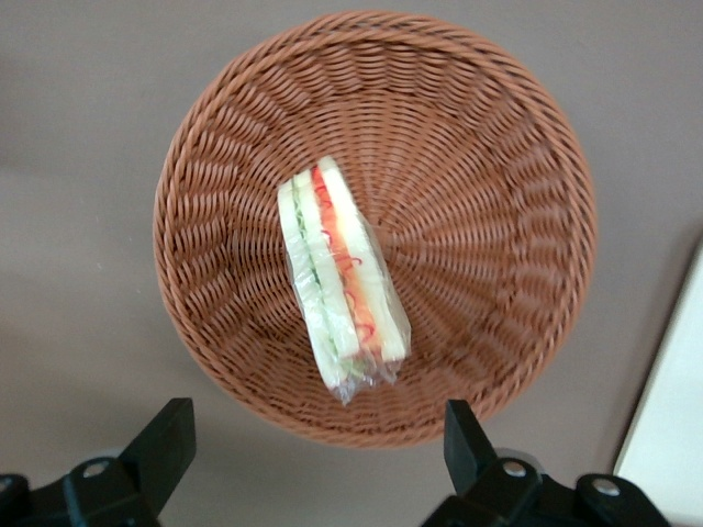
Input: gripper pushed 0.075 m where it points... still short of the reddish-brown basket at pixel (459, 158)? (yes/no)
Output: Yes
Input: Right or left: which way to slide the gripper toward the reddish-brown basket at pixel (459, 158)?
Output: Easy: right.
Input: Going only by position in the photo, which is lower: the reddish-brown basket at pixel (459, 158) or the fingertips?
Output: In the photo, the fingertips appear lower than the reddish-brown basket at pixel (459, 158).
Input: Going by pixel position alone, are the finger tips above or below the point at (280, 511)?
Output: The finger tips appear above the point at (280, 511) in the photo.
